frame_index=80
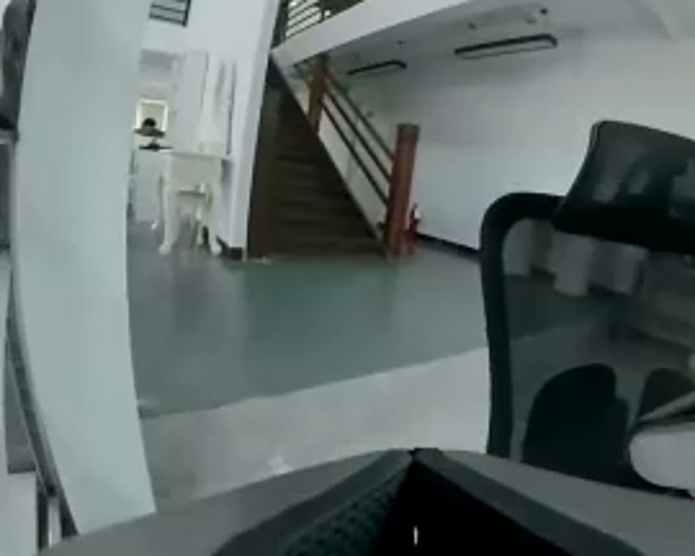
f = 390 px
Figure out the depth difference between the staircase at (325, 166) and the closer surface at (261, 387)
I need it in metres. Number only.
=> 2.92
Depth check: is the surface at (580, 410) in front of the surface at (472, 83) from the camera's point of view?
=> yes
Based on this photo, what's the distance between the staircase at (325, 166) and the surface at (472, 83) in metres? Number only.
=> 1.94
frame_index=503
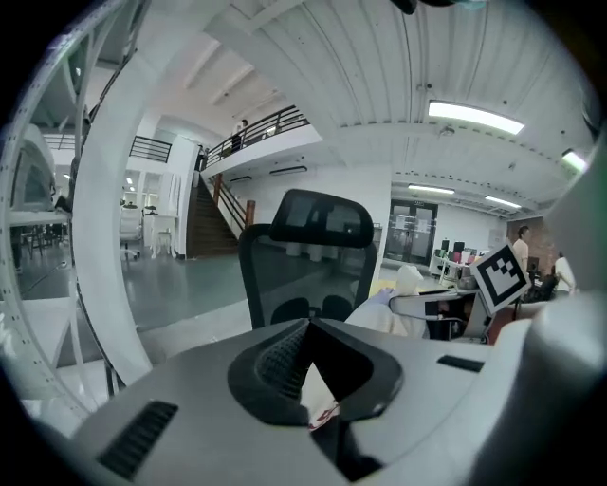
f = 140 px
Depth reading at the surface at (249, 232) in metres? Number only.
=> 0.42
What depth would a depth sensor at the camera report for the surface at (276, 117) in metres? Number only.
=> 2.96
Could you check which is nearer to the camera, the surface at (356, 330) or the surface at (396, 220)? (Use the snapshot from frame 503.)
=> surface at (356, 330)
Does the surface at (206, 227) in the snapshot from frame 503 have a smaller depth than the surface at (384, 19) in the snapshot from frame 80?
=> yes
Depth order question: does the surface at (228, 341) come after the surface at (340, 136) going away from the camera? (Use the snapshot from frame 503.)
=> no
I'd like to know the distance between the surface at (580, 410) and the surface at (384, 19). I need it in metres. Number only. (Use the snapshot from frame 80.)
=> 4.11
